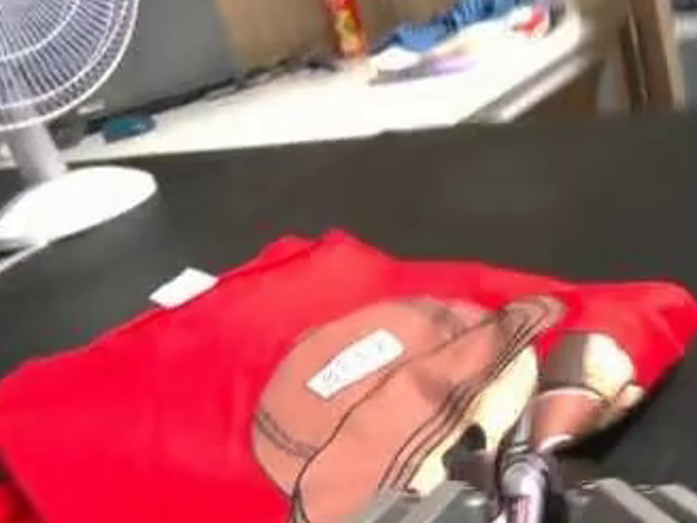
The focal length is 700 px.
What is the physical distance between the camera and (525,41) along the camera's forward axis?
94.3 centimetres

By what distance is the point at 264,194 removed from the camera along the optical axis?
2.249ft

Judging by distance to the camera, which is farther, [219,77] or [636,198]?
[219,77]

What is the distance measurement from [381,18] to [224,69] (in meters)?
0.352

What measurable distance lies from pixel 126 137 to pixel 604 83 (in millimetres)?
847

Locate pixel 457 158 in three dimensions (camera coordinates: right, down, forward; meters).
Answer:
(0.092, -0.085, 0.582)

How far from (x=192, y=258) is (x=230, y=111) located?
73.7 cm

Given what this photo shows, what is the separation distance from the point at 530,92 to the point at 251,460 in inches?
29.60

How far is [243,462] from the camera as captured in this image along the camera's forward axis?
0.873 ft

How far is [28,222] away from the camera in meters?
0.857

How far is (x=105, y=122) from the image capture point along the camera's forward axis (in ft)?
4.628

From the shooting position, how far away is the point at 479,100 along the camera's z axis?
82.6 centimetres

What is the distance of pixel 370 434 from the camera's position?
25.7cm

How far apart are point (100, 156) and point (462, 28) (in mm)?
675

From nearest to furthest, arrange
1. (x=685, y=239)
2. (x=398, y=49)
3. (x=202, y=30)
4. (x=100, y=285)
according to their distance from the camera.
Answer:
(x=685, y=239) < (x=100, y=285) < (x=398, y=49) < (x=202, y=30)

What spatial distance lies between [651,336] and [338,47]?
1312mm

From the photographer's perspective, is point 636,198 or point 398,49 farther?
point 398,49

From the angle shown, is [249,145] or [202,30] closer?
[249,145]

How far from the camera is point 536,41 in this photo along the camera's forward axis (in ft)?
3.132

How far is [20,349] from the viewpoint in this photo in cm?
54.2

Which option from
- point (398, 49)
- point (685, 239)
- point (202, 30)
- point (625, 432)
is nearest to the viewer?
point (625, 432)

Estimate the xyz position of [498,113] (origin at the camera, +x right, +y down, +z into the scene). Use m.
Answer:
(0.186, -0.182, 0.855)

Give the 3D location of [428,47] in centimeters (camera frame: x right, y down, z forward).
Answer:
(11.4, -29.5, 98.6)
